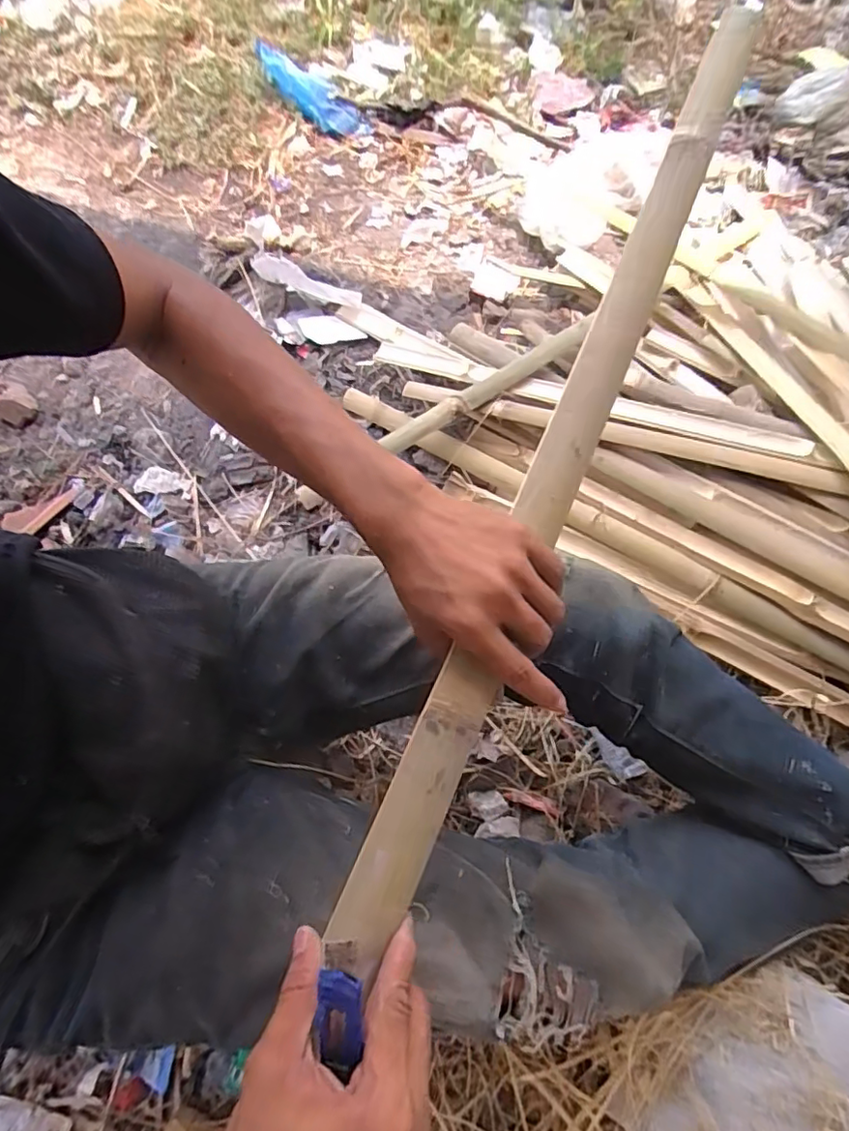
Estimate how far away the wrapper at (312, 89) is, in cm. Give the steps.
Edge pixels: (258, 40), (365, 133)
Actual size ~ 28.8 cm
Apparent size = sqrt((365 - 258)**2 + (133 - 40)**2) = 142 px
Focal length ~ 570 px
Depth = focal length * actual size / apparent size = 570 * 28.8 / 142 = 115.6 cm
